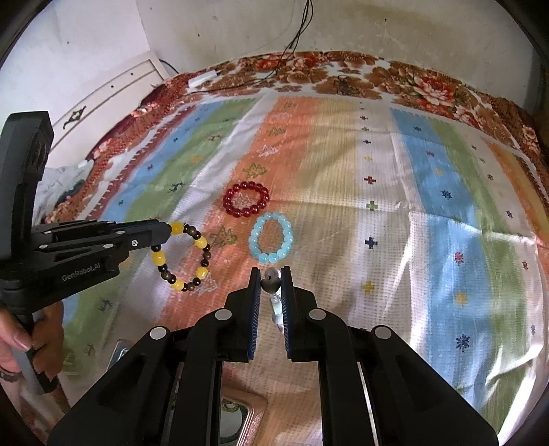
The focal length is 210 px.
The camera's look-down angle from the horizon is 53°.
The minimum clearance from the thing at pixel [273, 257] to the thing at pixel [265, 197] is 1 cm.
